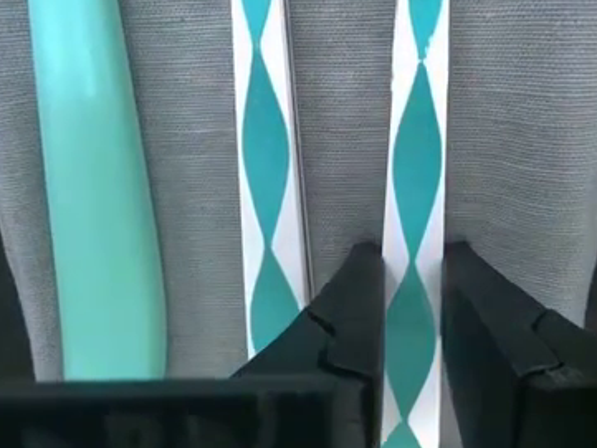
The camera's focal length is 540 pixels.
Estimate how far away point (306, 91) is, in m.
0.086
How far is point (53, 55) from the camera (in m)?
0.084
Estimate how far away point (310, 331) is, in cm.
7.0
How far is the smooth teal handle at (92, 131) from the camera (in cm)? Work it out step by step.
Real size ≈ 1.6 cm
Endpoints: (40, 137), (140, 127)
Size in pixels = √((140 − 40)² + (137 − 127)²) = 100 px
Distance = focal length × real size / size in pixels = 540 × 1.6 / 100 = 8.6 cm
